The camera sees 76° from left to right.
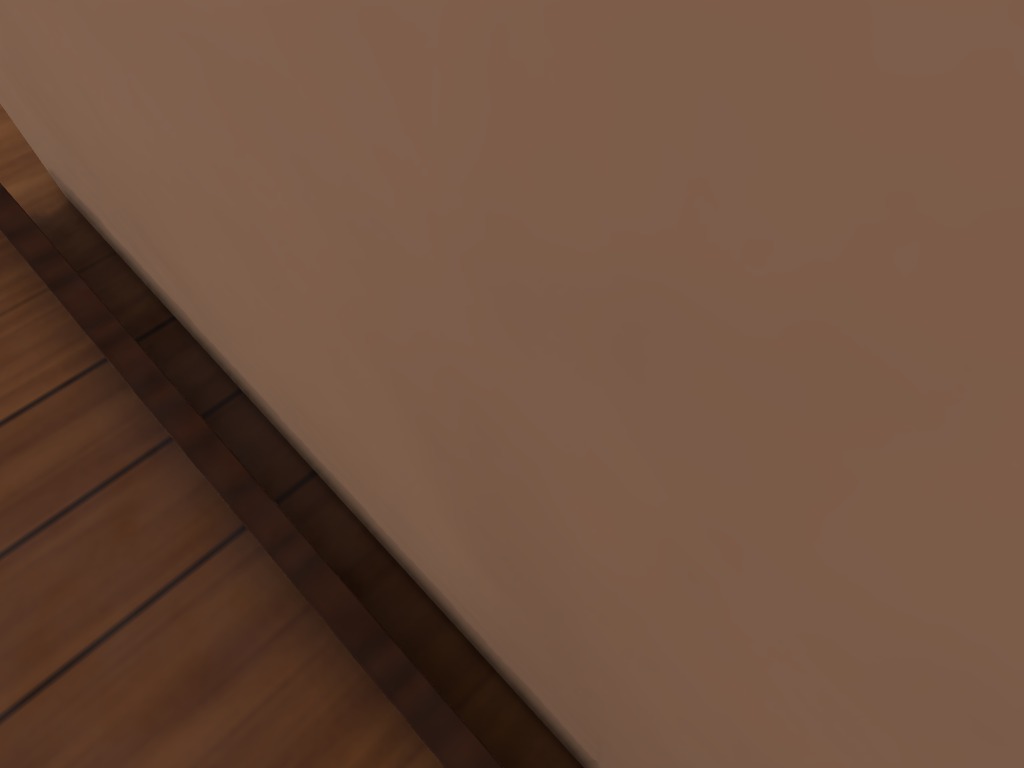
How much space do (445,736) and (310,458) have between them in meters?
0.276

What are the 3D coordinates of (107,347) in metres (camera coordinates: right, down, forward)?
(-0.380, -0.034, 0.618)

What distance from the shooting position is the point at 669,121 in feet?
0.280

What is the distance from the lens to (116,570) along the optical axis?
60.5 centimetres

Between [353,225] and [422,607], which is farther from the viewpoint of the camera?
[422,607]

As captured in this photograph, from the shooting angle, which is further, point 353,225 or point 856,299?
point 353,225

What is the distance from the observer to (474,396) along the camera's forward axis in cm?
19.9

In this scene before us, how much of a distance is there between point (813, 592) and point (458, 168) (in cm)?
10.8

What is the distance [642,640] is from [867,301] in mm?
176

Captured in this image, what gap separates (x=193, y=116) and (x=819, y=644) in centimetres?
25.1

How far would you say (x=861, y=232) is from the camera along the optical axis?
7.5 centimetres

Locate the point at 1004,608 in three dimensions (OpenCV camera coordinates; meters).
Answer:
(0.071, 0.032, 0.095)

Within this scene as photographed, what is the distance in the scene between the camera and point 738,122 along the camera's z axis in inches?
3.07

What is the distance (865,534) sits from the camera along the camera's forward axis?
0.107 m

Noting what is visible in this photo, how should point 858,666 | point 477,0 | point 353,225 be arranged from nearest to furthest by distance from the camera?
point 477,0
point 858,666
point 353,225

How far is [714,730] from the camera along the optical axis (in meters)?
0.229

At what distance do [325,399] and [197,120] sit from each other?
180 mm

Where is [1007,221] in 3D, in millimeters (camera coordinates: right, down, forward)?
(48, -16, 64)

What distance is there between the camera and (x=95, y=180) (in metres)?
0.526

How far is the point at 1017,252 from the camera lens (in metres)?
0.065

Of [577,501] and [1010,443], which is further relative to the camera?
[577,501]

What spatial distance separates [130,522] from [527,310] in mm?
626

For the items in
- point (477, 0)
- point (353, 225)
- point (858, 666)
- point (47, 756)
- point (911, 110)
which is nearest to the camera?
point (911, 110)
